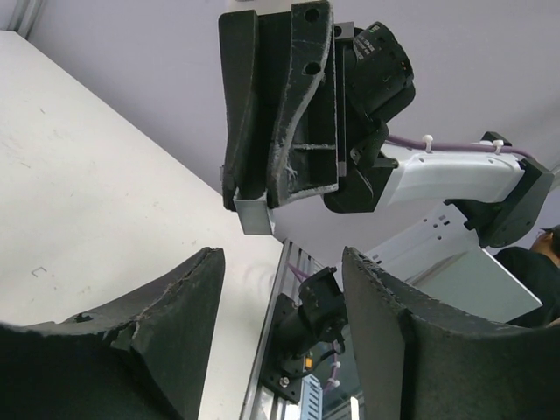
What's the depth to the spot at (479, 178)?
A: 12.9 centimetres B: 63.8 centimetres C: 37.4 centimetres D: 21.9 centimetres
C
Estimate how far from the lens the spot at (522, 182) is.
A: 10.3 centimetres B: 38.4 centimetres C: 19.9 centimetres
B
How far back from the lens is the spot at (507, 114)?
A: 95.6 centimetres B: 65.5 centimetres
B
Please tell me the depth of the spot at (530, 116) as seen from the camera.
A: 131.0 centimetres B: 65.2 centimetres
B
